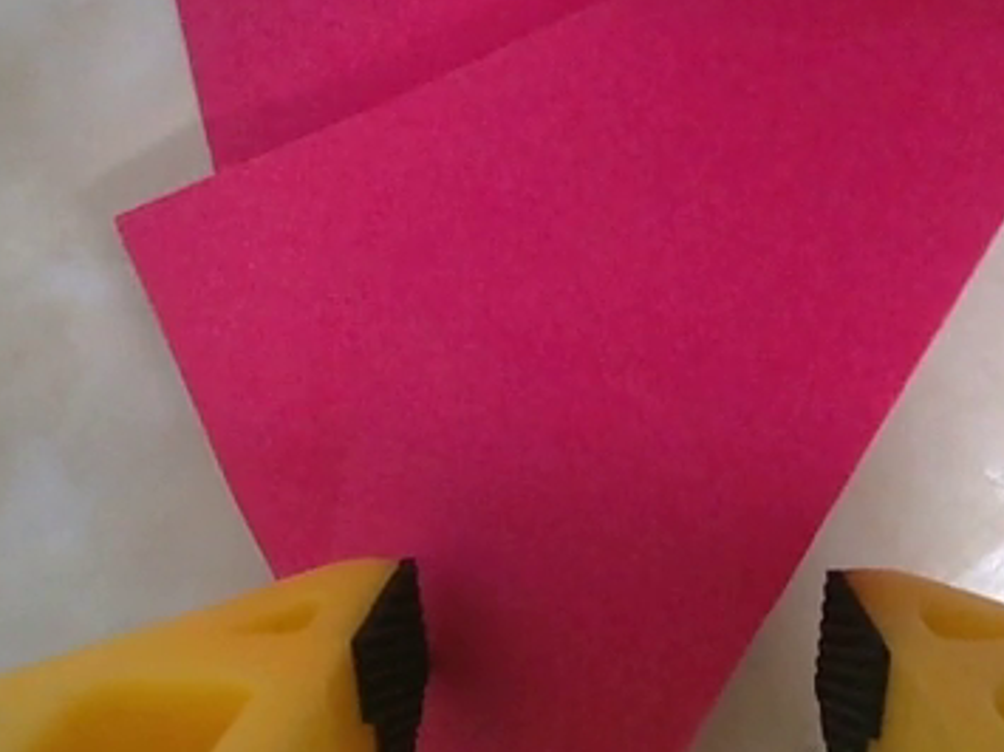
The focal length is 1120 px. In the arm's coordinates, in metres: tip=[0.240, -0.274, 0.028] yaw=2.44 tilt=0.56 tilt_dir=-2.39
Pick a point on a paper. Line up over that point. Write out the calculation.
Paper: pixel (561, 329)
Going straight down, the gripper lands at: (615, 585)
Offset right in the picture ≈ -0.005 m
Offset up in the picture ≈ 0.025 m
Picture right, in the arm's axes = (cos(yaw), sin(yaw)) = (cos(2.44), sin(2.44)) = (-0.764, 0.645)
Picture up, in the arm's axes = (-sin(yaw), cos(yaw)) = (-0.645, -0.764)
Move = offset right × picture right + offset up × picture up = -0.005 × (-0.764, 0.645) + 0.025 × (-0.645, -0.764) = (-0.012, -0.022) m
New position = tip + move = (0.240, -0.274) + (-0.012, -0.022) = (0.228, -0.296) m
Distance to move = √((-0.012)² + (-0.022)²) = 0.025 m
Already lined up (within 0.02 m)? 0.025 ≥ 0.02, so no
